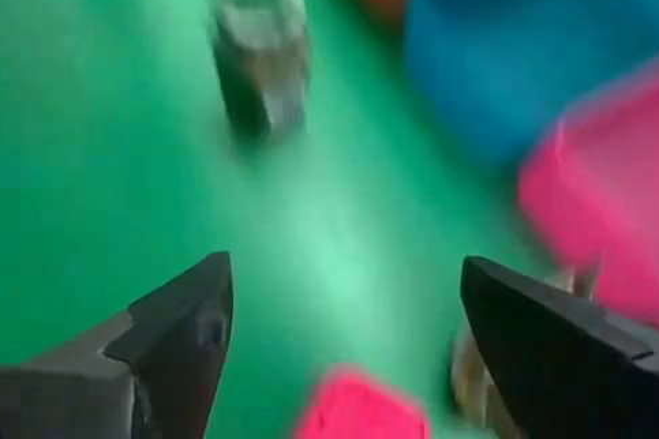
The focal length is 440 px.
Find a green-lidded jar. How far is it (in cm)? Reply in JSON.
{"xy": [259, 15], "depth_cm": 20.6}
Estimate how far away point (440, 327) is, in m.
0.267
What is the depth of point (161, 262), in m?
0.272
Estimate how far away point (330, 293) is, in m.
0.271
